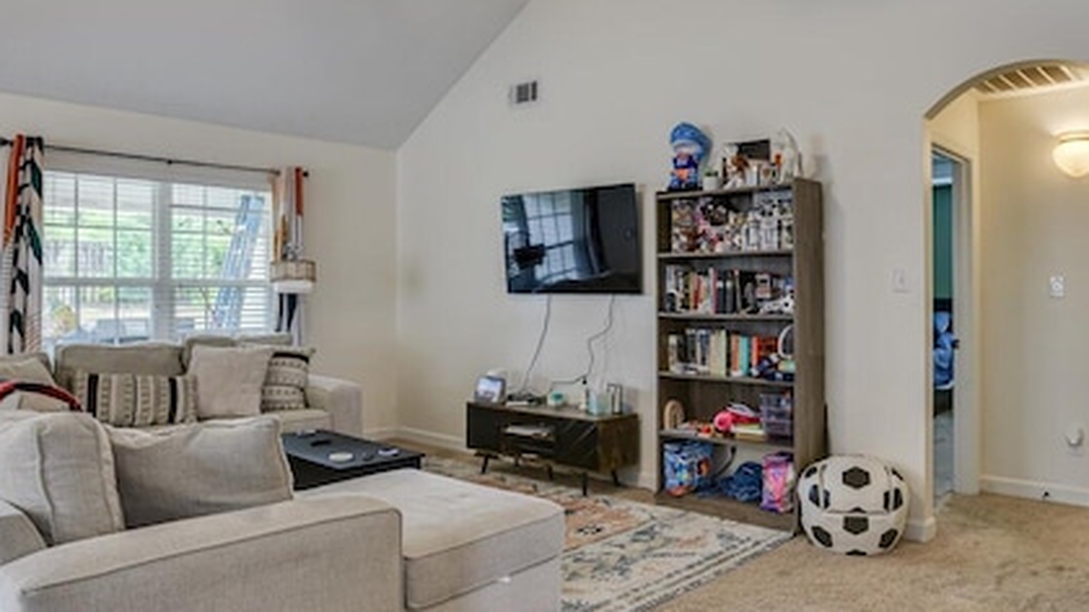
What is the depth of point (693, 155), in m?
4.66
